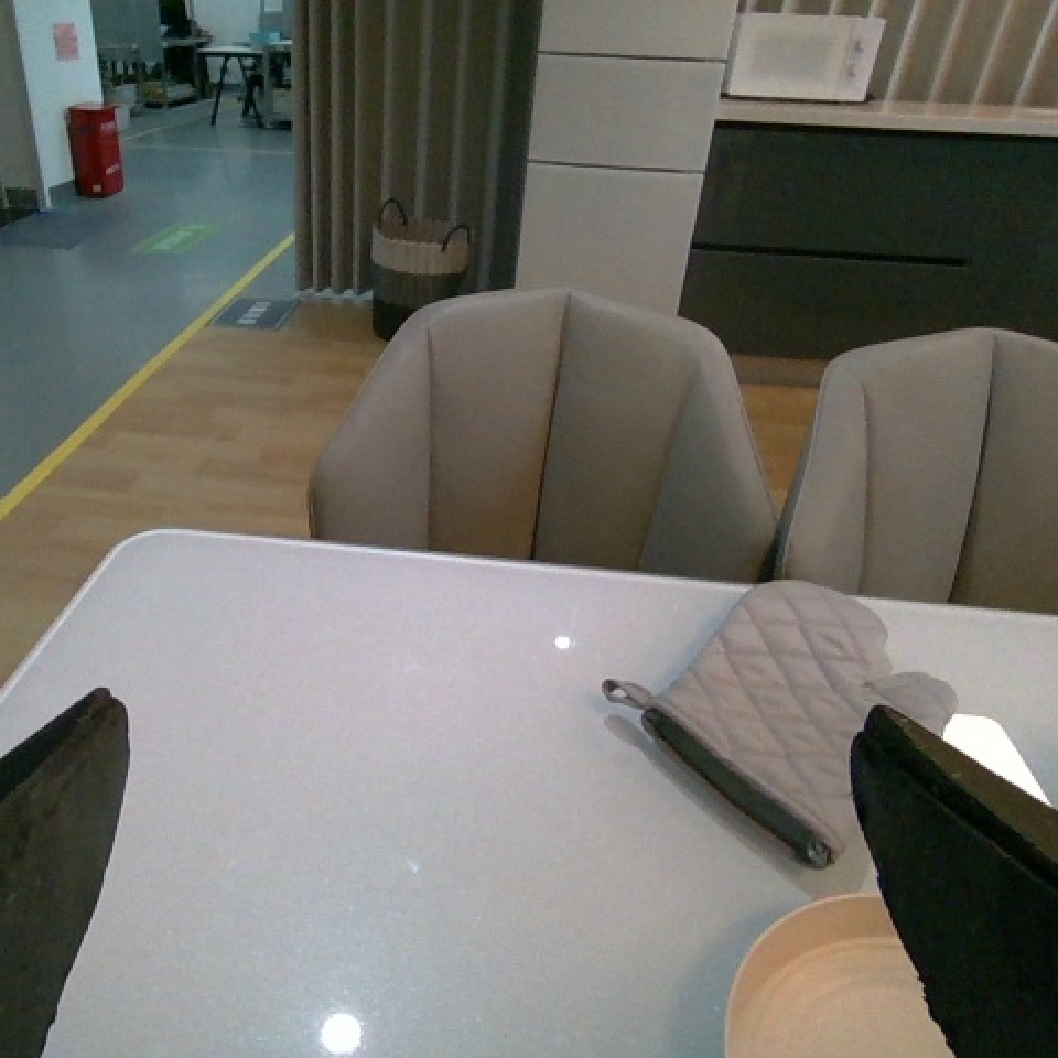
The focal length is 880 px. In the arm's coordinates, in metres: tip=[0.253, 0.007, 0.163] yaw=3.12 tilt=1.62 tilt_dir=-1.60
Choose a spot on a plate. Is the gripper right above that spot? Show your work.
Plate: at (825, 986)
Going straight down, the gripper lands: below the picture
Gap right in the picture ≈ 0.209 m
Gap up in the picture ≈ 0.199 m
Picture right, in the arm's axes = (cos(yaw), sin(yaw)) = (cos(3.12), sin(3.12)) = (-1.000, 0.022)
Picture up, in the arm's axes = (-sin(yaw), cos(yaw)) = (-0.022, -1.000)
Move = gap right * picture right + gap up * picture up = 0.209 * (-1.000, 0.022) + 0.199 * (-0.022, -1.000) = (-0.213, -0.194) m
Goal = tip + move = (0.253, 0.007) + (-0.213, -0.194) = (0.040, -0.187) m
Distance to move = sqrt((-0.213)^2 + (-0.194)^2) = 0.288 m
Lined up (within 0.02 m)? 0.288 >= 0.02, so no
